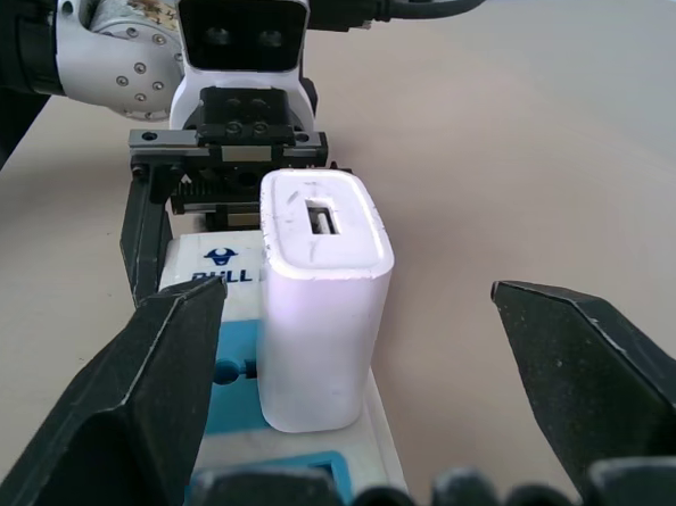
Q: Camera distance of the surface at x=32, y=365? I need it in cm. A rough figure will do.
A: 15 centimetres
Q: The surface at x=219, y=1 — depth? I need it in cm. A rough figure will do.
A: 14 centimetres
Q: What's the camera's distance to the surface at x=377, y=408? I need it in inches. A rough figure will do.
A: 4 inches
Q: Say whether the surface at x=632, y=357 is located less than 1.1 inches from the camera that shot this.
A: No
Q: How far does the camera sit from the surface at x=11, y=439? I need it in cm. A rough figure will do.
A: 13 centimetres
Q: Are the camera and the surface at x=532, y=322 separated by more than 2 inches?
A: Yes
